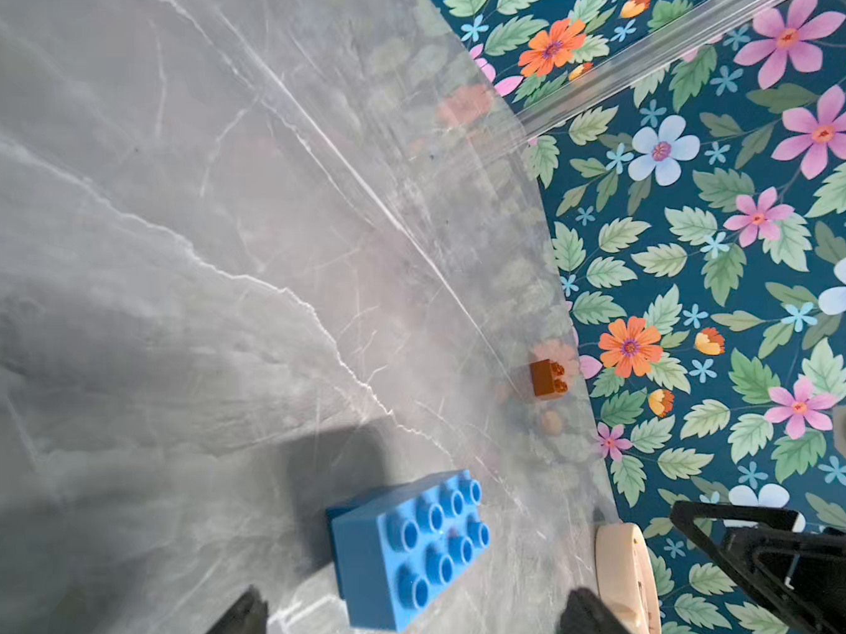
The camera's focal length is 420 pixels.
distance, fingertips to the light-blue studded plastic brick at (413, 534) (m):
0.035
